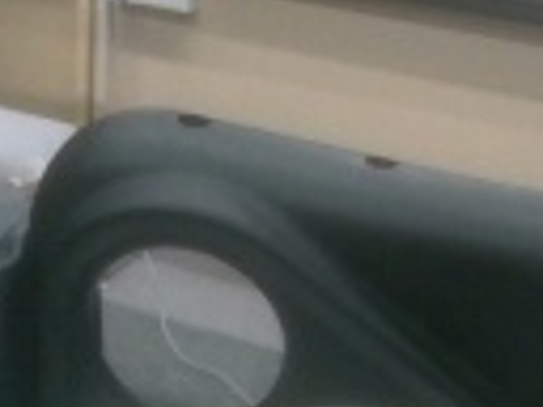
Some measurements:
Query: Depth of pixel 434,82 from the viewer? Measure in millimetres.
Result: 1524
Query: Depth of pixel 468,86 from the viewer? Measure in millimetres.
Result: 1508
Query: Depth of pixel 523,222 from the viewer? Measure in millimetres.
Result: 79
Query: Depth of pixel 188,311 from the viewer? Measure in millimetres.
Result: 1851
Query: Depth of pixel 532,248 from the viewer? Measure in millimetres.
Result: 78
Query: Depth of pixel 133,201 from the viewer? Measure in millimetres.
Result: 83
